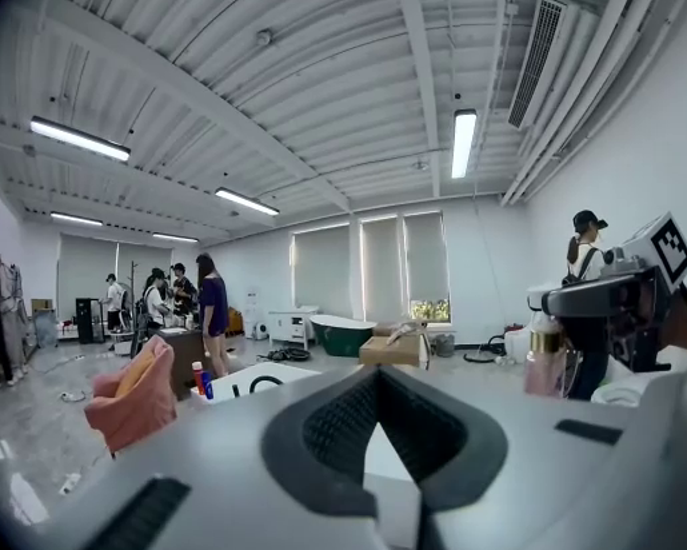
<question>Give me the range from the camera to pixel (x=490, y=330). In m, please. Reply in plain English.</question>
<answer>In camera coordinates, pixel (x=490, y=330) has a depth of 2.82 meters.</answer>
<question>I want the one farther from the camera, pixel (x=274, y=116) or pixel (x=200, y=354). Reply in plain English.</question>
<answer>Between pixel (x=274, y=116) and pixel (x=200, y=354), the greater distance from the camera belongs to pixel (x=200, y=354).</answer>
<question>Give the depth of pixel (x=291, y=252) relative to the camera. In m, please. Reply in plain English.</question>
<answer>The z-distance from the camera to pixel (x=291, y=252) is 4.78 meters.</answer>
<question>Out of pixel (x=235, y=142) and pixel (x=282, y=370), which one is the farther away? Reply in plain English.</question>
<answer>Comparing how far pixel (x=235, y=142) and pixel (x=282, y=370) are from the camera, the farther is pixel (x=235, y=142).</answer>
<question>Please compute the straight-line distance between pixel (x=200, y=354) and pixel (x=235, y=142). In m, please. Reply in plain English.</question>
<answer>The real-world distance between pixel (x=200, y=354) and pixel (x=235, y=142) is approximately 2.53 meters.</answer>
<question>Checking: how far is pixel (x=450, y=222) from my camera right now? In m, please. Reply in plain English.</question>
<answer>The distance between the lens and pixel (x=450, y=222) is 3.23 meters.</answer>
